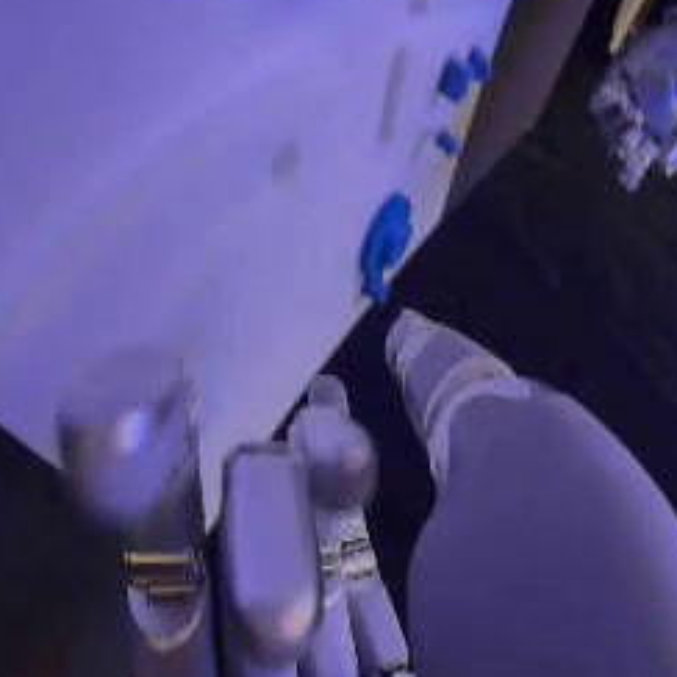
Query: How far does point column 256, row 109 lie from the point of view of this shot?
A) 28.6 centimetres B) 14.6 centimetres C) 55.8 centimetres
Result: B
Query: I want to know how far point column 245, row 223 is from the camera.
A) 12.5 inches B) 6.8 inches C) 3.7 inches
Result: B
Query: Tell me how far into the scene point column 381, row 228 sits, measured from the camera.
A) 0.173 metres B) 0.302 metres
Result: B
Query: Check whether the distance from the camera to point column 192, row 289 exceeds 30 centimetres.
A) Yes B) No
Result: B
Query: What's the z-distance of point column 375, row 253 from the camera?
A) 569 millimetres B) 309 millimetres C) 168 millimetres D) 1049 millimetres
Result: B
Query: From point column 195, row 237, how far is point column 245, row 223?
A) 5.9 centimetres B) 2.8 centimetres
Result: B
